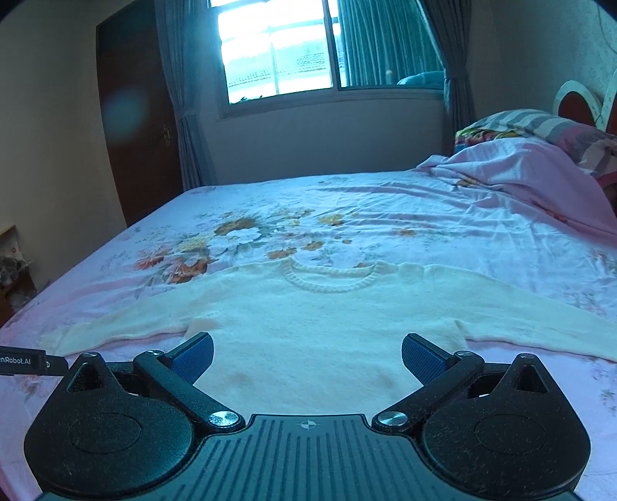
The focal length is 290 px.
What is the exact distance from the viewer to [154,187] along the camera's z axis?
2142mm

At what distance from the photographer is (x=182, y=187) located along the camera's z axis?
2064 millimetres

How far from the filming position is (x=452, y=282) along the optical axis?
407 millimetres

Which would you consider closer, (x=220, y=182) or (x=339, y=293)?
(x=339, y=293)

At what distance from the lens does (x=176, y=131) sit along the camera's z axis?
6.182ft

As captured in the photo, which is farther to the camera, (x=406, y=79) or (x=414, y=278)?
(x=406, y=79)

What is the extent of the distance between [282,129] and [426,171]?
1112 millimetres

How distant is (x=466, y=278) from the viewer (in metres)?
0.41

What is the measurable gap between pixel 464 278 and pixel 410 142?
1603mm

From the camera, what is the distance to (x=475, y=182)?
773 millimetres

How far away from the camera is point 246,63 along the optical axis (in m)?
1.73

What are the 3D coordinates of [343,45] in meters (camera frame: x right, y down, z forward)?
(0.266, -1.684, 1.711)

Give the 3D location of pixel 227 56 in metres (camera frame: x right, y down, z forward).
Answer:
(-0.614, -1.599, 1.701)

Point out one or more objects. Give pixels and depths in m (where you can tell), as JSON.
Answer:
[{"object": "sweater", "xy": [320, 328], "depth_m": 0.362}, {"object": "rumpled pink quilt", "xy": [521, 170], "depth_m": 0.602}, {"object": "window", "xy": [278, 54]}]

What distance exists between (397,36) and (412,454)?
8.153 ft

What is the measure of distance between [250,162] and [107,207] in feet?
4.98

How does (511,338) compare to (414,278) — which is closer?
(511,338)

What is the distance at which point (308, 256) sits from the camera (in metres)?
0.55
